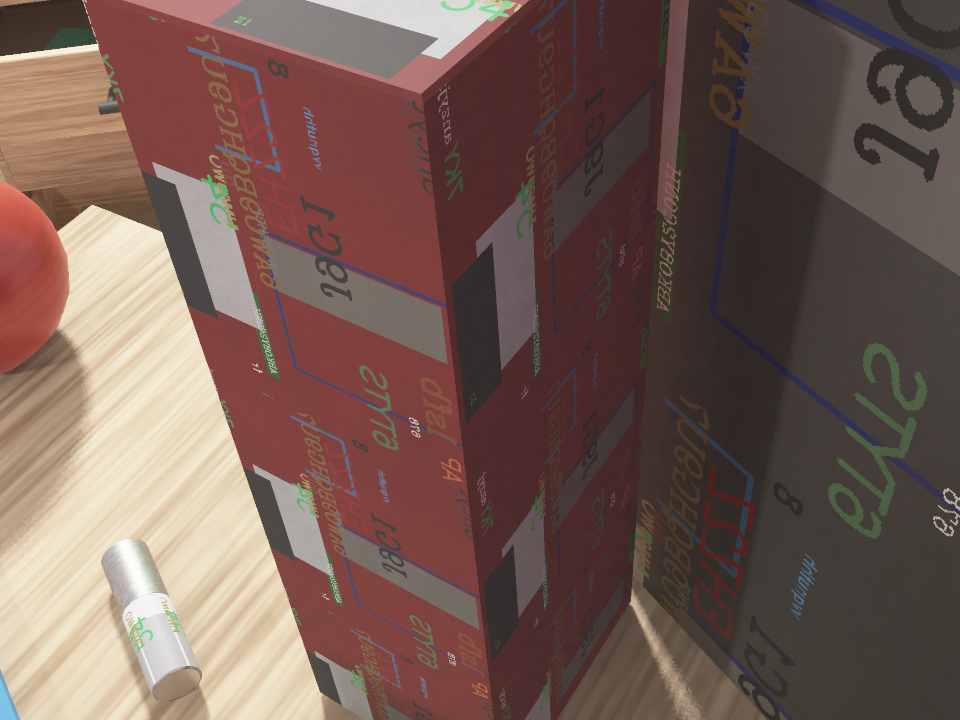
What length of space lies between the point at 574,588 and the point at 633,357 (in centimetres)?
6.2

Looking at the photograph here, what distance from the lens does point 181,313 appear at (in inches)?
16.70

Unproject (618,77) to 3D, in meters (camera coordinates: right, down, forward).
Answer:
(0.023, -0.046, 0.182)

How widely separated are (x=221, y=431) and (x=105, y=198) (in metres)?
1.236

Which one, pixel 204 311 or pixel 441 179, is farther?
pixel 204 311

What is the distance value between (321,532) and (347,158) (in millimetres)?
109

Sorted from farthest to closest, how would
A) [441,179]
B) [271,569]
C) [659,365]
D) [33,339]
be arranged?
1. [33,339]
2. [271,569]
3. [659,365]
4. [441,179]

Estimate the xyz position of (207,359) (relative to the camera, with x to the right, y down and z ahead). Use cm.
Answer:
(-5.2, 0.0, 21.4)

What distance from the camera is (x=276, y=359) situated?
0.199 m

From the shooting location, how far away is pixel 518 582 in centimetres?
23.2

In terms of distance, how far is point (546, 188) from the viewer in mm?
174

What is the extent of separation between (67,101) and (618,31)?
1.020 m

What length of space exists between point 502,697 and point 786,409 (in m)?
0.091

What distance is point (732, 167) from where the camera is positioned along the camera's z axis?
0.205 metres

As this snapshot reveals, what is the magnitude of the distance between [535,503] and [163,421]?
0.203 meters

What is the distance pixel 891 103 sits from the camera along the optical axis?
16.6cm

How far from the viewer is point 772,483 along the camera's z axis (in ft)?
0.794

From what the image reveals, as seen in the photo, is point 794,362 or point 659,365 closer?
point 794,362

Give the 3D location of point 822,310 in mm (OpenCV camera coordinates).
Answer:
(62, -9, 201)

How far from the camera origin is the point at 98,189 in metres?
1.507

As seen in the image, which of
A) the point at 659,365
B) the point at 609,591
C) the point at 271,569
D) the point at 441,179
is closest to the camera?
the point at 441,179

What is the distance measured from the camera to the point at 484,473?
19.5cm
